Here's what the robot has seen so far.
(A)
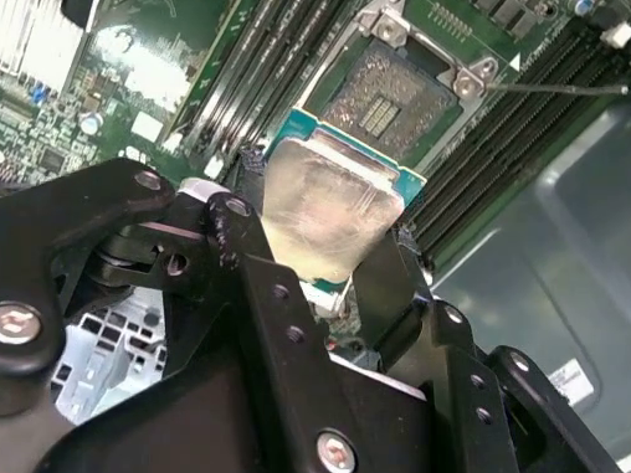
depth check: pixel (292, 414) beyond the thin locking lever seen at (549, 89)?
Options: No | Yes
No

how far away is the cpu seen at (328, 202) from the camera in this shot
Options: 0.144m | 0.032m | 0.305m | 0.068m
0.144m

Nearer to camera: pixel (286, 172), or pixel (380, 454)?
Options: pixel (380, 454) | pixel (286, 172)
pixel (380, 454)

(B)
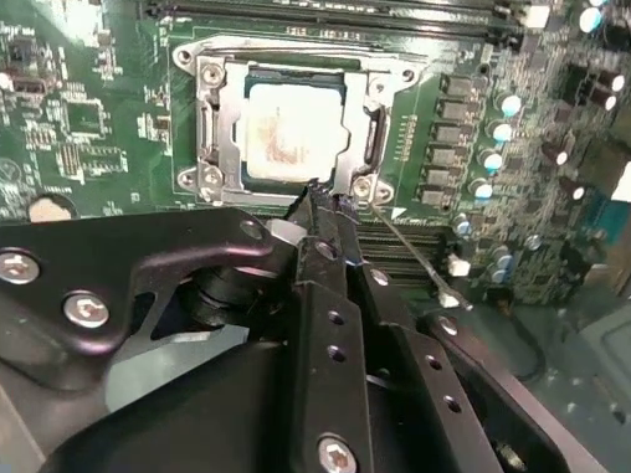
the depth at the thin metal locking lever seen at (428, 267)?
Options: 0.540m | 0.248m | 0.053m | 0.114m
0.248m

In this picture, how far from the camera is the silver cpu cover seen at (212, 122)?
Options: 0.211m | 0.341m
0.211m

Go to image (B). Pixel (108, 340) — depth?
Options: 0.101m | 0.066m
0.066m

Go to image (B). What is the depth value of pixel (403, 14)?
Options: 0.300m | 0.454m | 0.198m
0.198m

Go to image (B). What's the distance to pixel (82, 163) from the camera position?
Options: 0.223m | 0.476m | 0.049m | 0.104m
0.223m

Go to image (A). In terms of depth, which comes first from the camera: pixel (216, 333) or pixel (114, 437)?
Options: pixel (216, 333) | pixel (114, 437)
pixel (114, 437)

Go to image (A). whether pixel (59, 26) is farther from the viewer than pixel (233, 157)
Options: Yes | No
No

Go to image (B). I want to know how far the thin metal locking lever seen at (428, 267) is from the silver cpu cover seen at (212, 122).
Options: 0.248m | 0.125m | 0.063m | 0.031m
0.125m

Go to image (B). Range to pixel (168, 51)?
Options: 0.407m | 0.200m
0.200m

